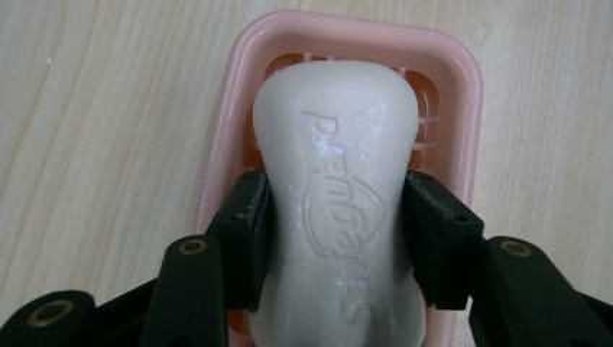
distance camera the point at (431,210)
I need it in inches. about 2.9 in
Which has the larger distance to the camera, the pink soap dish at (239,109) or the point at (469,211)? the pink soap dish at (239,109)
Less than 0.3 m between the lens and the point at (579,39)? yes
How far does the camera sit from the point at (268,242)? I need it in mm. about 82 mm
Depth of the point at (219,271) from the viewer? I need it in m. about 0.061 m
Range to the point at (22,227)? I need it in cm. about 13.5 cm
